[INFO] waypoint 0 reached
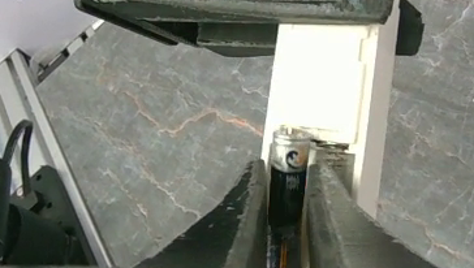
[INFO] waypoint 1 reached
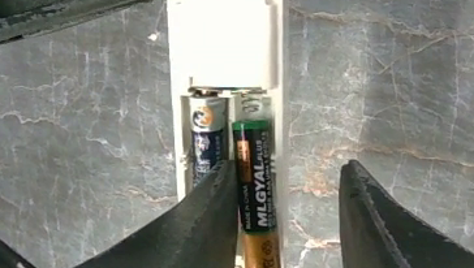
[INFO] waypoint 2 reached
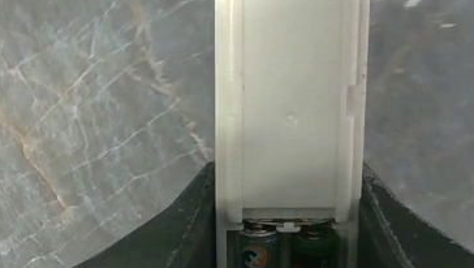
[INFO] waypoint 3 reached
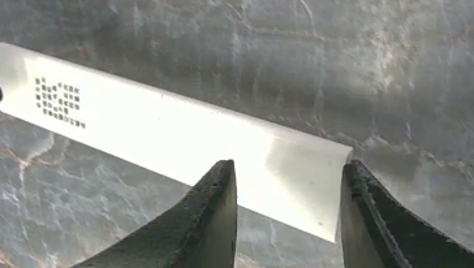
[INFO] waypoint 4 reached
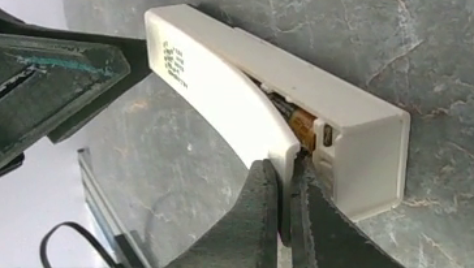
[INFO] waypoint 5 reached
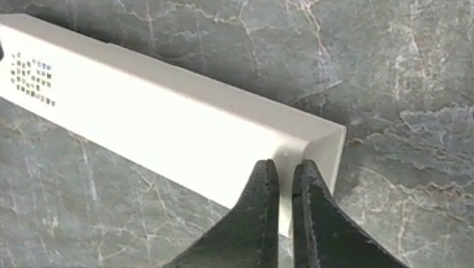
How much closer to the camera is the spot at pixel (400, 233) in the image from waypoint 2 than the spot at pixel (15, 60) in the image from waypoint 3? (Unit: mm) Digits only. 124
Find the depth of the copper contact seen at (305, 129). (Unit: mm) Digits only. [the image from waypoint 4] 148
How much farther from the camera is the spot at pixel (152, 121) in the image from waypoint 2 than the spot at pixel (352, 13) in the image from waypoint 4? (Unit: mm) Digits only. 29
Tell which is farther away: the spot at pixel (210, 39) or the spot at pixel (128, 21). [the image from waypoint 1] spot at pixel (128, 21)
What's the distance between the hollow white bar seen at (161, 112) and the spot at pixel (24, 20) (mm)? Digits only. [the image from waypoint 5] 87
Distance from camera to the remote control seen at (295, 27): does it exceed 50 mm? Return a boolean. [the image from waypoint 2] true
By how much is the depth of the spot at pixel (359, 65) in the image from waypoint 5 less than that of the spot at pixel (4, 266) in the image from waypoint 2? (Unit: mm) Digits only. 37
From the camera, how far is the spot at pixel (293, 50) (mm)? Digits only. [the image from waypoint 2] 108
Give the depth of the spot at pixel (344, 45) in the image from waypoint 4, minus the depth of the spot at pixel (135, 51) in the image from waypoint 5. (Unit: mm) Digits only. -46
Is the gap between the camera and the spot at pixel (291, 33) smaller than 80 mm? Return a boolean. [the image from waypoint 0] false
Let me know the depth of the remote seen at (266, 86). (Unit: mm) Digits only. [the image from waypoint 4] 165
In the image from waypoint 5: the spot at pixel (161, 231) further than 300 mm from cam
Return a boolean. false
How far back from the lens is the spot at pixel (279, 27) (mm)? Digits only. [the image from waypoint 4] 197
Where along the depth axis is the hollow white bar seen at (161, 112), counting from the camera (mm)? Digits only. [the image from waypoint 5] 168
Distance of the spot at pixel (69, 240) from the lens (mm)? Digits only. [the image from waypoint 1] 328
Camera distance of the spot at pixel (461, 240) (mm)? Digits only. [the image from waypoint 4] 137
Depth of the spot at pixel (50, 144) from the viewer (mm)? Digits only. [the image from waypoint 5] 255
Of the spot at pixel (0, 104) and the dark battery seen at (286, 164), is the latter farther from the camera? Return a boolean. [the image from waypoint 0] false
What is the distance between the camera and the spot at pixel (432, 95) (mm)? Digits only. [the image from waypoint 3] 160
